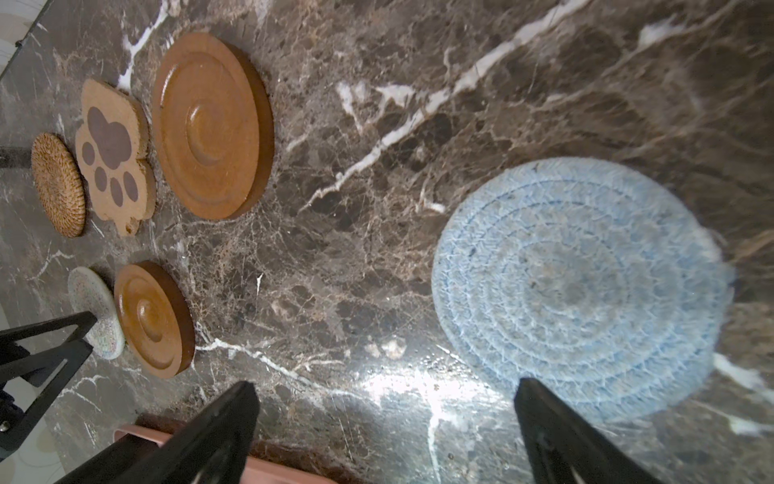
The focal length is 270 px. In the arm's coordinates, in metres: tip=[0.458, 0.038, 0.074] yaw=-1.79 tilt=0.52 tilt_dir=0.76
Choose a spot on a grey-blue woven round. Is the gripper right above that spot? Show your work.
Grey-blue woven round: at (584, 293)
Where the gripper would land: (431, 319)
Offset right in the image ≈ 0.065 m
Offset up in the image ≈ 0.026 m
Image right, in the arm's axes = (cos(yaw), sin(yaw)) = (cos(-1.79), sin(-1.79)) = (-0.217, -0.976)
Image up, in the arm's axes = (-sin(yaw), cos(yaw)) = (0.976, -0.217)
Move = offset right × image right + offset up × image up = 0.065 × (-0.217, -0.976) + 0.026 × (0.976, -0.217) = (0.011, -0.069) m
Target = tip + move = (0.458, 0.038) + (0.011, -0.069) = (0.469, -0.031) m
Distance to move = √(0.011² + (-0.069)²) = 0.070 m
Lined up (within 0.02 m)? 0.070 ≥ 0.02, so no
